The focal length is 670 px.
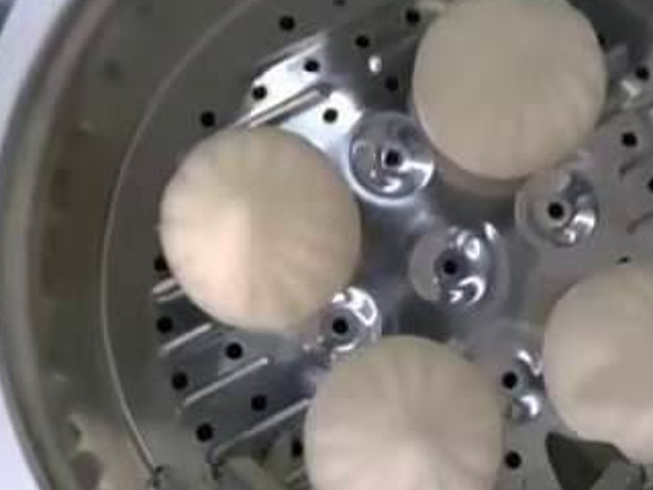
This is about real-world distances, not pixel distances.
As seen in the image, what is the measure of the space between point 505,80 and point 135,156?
5.92 inches

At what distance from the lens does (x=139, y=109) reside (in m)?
0.279

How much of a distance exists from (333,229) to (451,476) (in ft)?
0.325

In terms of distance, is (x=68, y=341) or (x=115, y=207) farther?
(x=115, y=207)

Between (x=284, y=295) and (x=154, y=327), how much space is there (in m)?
0.063

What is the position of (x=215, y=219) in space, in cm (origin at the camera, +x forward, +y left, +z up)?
(24.8, 4.0, 0.9)

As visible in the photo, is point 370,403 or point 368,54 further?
point 368,54

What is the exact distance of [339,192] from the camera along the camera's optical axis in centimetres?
25.8

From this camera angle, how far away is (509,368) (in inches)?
10.43

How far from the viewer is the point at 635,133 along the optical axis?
10.94 inches

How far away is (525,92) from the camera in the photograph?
25.2 centimetres

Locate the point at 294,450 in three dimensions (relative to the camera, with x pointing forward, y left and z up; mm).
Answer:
(269, 13, -83)

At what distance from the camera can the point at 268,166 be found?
0.820 feet

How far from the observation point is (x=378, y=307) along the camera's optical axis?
27.5 centimetres

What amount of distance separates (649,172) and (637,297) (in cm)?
7.1

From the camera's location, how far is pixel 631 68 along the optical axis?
0.283 meters

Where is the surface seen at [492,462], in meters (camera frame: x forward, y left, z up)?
(0.232, -0.060, -0.078)

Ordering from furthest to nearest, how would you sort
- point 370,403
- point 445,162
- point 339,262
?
point 445,162 > point 339,262 > point 370,403

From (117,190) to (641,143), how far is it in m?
0.219

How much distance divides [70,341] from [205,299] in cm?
4.8

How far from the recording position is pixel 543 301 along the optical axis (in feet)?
0.881

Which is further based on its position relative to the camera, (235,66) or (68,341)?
(235,66)

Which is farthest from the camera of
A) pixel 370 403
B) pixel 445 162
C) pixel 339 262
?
pixel 445 162
